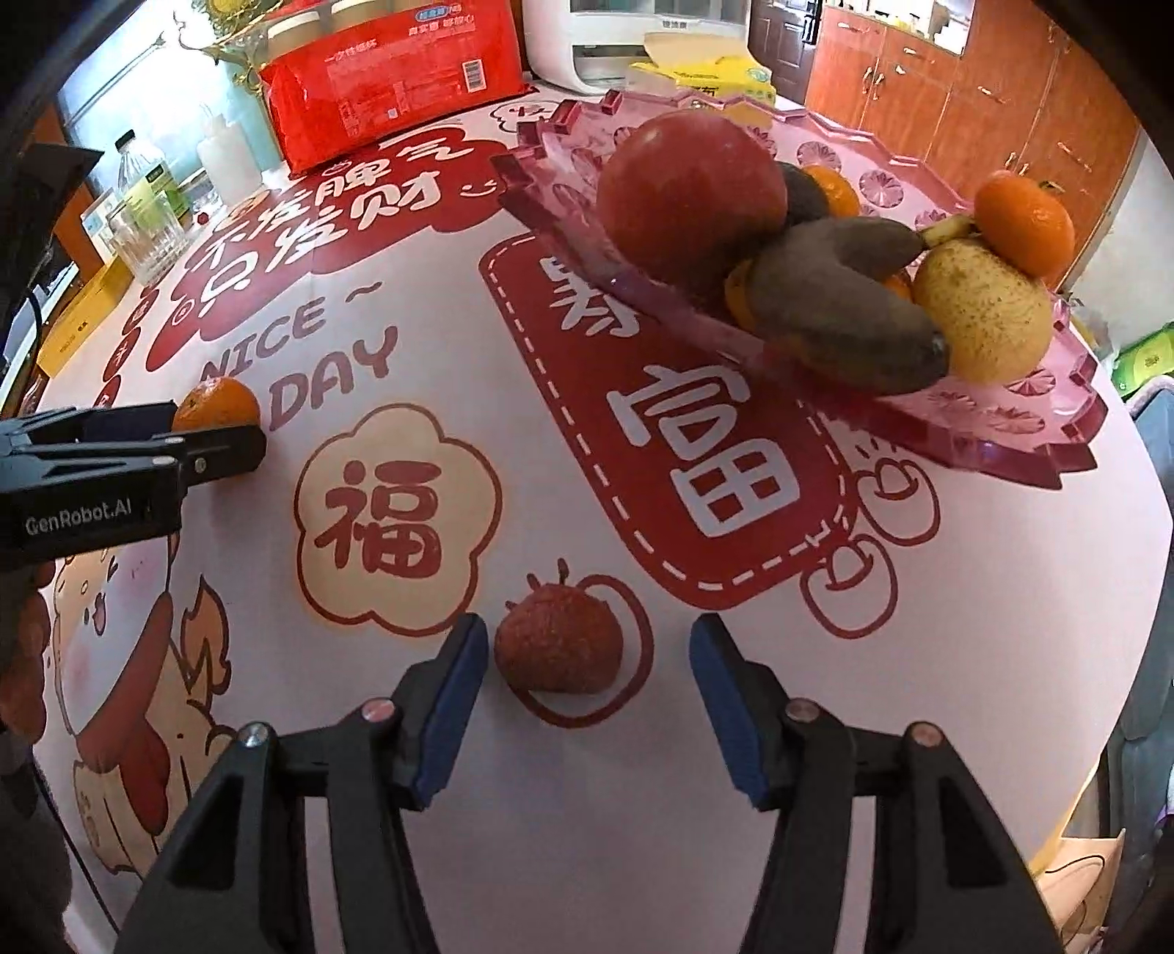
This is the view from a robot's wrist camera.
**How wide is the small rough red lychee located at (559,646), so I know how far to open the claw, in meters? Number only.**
0.032

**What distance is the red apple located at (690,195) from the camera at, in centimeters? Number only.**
10.4

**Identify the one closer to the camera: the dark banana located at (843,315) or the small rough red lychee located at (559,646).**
dark banana

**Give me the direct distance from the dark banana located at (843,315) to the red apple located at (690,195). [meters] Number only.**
0.064

